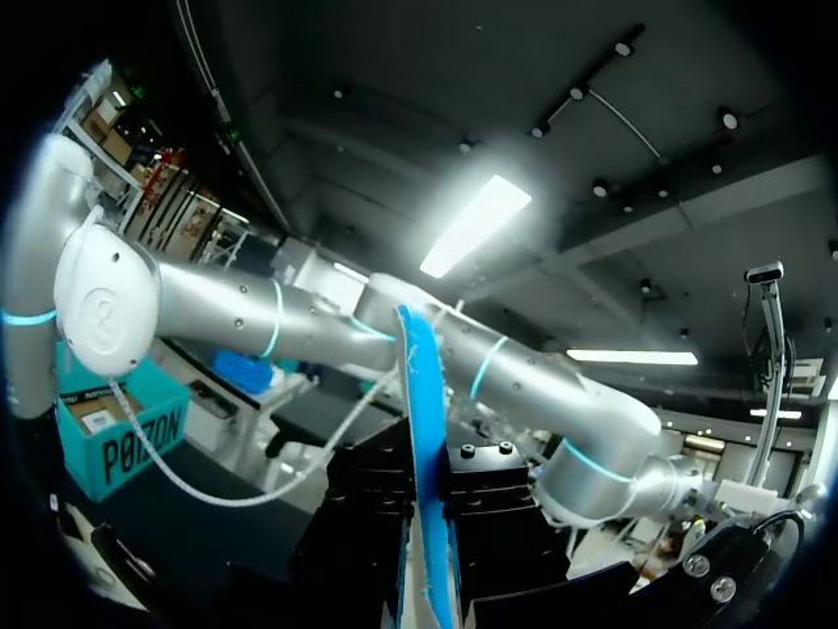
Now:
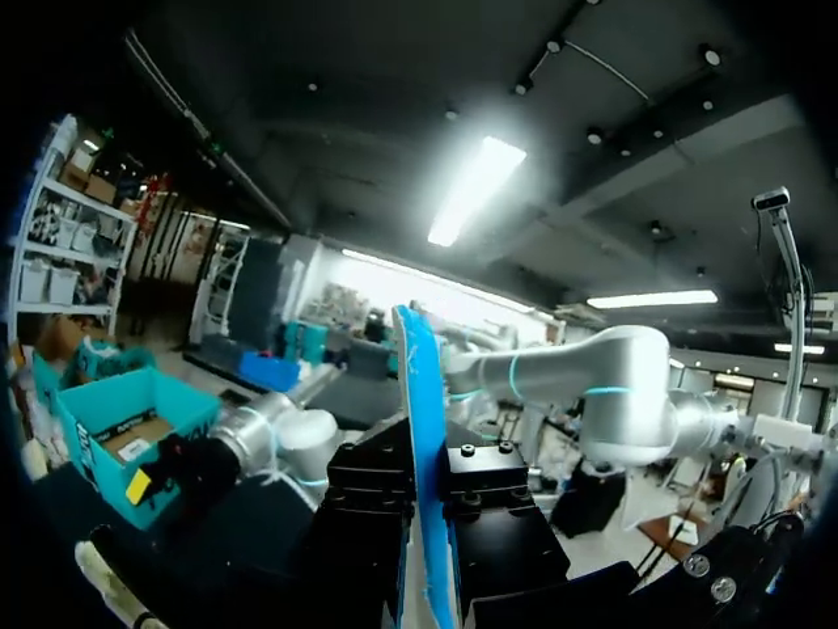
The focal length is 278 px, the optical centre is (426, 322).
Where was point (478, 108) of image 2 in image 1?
[492, 145]
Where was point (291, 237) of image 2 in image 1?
[287, 241]
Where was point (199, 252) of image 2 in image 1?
[196, 235]
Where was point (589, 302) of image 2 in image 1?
[569, 352]
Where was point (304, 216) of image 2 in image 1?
[304, 222]
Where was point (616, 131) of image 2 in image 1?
[622, 186]
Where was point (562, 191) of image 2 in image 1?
[561, 239]
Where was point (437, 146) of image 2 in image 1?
[446, 176]
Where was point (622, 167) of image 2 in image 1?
[623, 222]
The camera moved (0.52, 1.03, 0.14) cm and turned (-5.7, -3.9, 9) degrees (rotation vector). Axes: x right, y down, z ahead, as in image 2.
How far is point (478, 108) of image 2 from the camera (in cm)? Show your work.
Same point in image 1: (492, 145)
Lens distortion: too large to triangulate
Depth ~ 168.6 cm
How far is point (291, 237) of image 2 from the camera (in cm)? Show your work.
Same point in image 1: (287, 241)
Lens distortion: too large to triangulate
Depth ~ 456.8 cm
